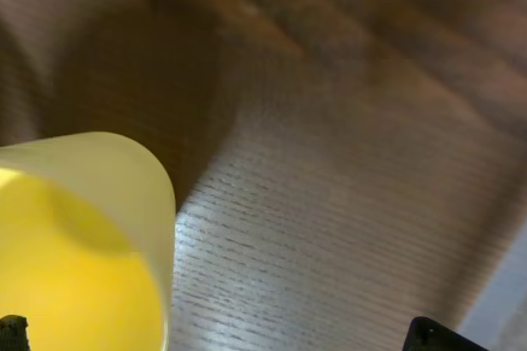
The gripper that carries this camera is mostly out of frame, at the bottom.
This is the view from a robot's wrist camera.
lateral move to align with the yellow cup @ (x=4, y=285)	left by 6.7 cm
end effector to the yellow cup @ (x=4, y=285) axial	3.2 cm
